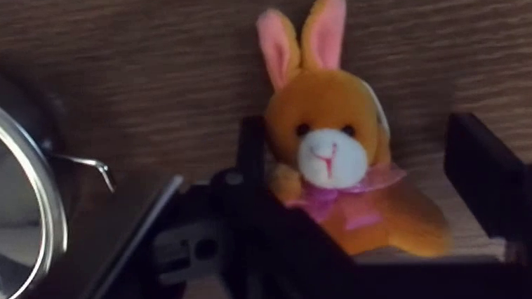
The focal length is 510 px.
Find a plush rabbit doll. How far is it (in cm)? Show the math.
Position in the image: (339, 180)
Endpoints: (269, 10), (377, 247)
Size in the image = sqrt((377 - 269)^2 + (247 - 10)^2) = 260 px
Actual size: about 7.7 cm
Depth = focal length * actual size / size in the image = 510 * 7.7 / 260 = 15.1 cm
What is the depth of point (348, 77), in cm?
15.3
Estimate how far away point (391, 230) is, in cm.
14.7
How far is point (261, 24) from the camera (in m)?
0.160
